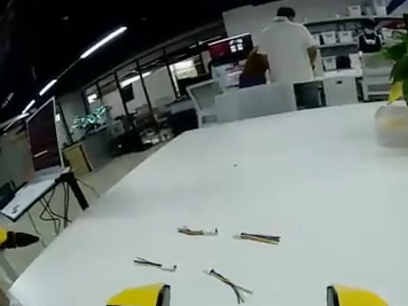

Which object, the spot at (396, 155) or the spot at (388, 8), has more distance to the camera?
The spot at (388, 8)
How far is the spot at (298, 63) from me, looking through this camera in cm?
237 cm
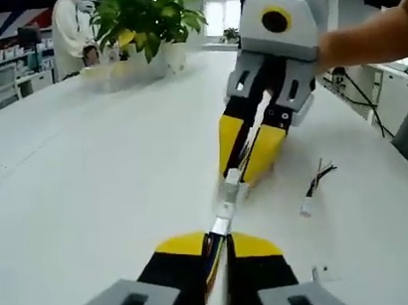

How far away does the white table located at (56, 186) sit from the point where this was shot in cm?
19 cm
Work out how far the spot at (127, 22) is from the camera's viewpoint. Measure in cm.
50 cm
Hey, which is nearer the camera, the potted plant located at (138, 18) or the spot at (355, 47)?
The spot at (355, 47)
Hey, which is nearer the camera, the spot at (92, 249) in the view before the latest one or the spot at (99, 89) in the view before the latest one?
The spot at (92, 249) in the view before the latest one
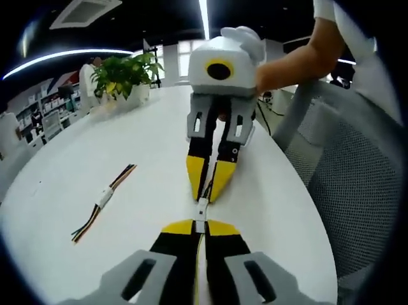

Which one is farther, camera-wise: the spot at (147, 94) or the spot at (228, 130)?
The spot at (147, 94)
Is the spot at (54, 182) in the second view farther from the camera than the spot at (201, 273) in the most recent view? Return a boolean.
True
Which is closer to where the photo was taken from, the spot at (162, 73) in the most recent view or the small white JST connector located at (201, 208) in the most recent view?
The small white JST connector located at (201, 208) in the most recent view
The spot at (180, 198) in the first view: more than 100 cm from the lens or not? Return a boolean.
False
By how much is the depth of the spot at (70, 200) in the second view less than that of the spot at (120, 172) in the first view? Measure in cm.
366 cm
